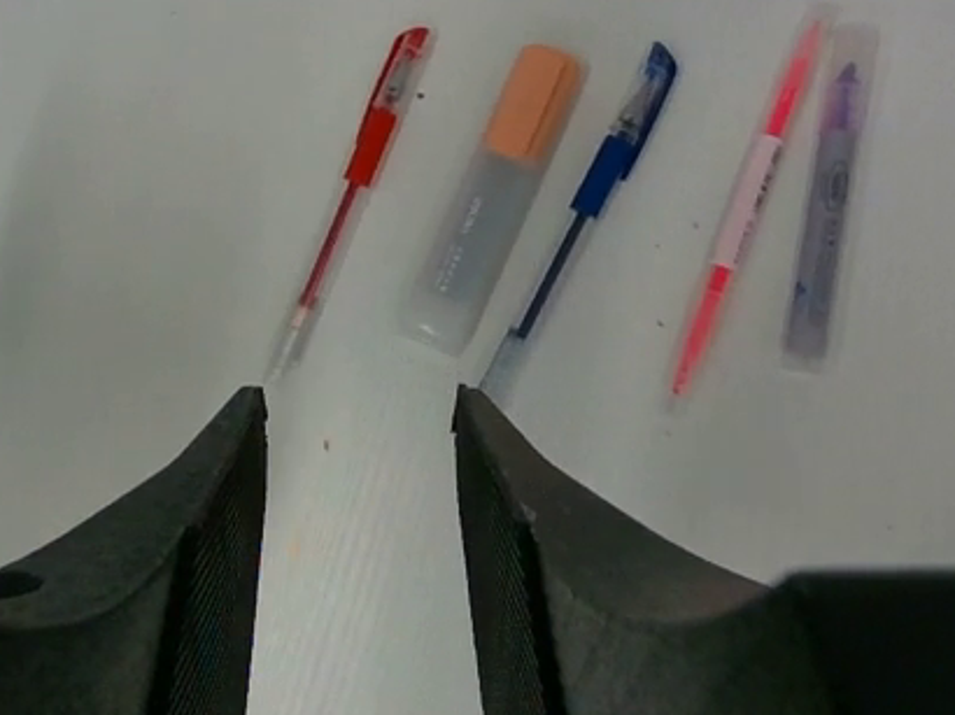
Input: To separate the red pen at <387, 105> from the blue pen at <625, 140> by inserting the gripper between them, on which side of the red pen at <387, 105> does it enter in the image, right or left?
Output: right
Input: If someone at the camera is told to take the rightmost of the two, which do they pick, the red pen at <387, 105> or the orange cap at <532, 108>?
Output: the orange cap
